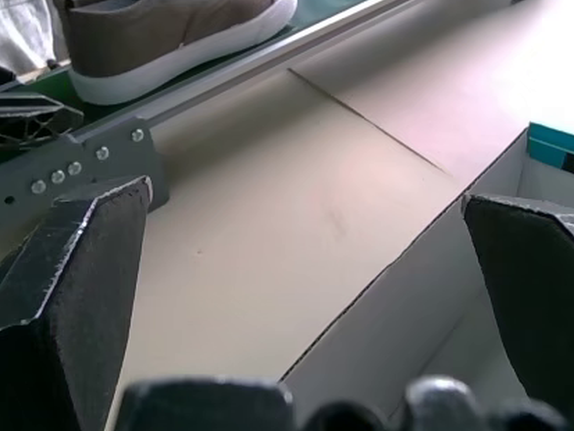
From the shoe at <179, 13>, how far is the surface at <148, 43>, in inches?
I'd say 1.0 inches.
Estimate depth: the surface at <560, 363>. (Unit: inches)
3.0 inches, roughly.
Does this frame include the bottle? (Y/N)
N
